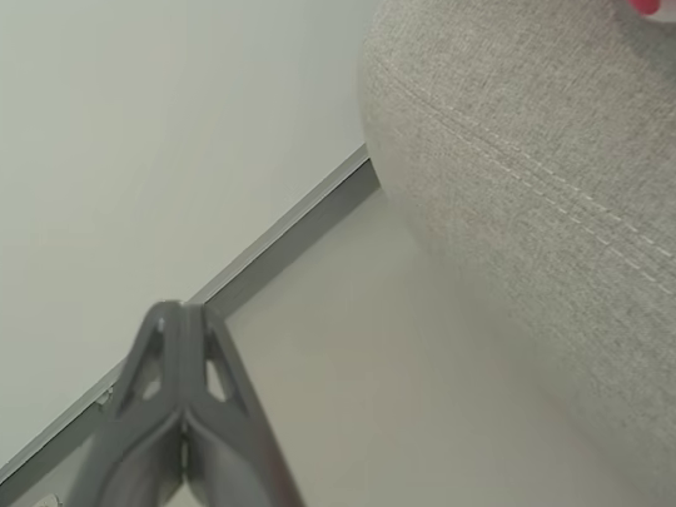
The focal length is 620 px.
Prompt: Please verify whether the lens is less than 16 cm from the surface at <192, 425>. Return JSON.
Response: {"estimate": true}

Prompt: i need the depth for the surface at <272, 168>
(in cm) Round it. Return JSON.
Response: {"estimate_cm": 69}

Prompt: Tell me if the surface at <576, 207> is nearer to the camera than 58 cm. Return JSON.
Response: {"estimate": true}

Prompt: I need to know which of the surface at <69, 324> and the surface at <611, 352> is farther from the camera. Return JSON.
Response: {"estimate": "surface at <69, 324>"}

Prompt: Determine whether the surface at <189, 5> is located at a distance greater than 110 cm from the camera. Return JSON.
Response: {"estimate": false}

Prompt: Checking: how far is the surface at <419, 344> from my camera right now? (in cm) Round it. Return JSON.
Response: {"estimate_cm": 64}

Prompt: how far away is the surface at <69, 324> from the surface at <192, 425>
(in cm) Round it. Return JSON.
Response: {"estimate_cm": 69}

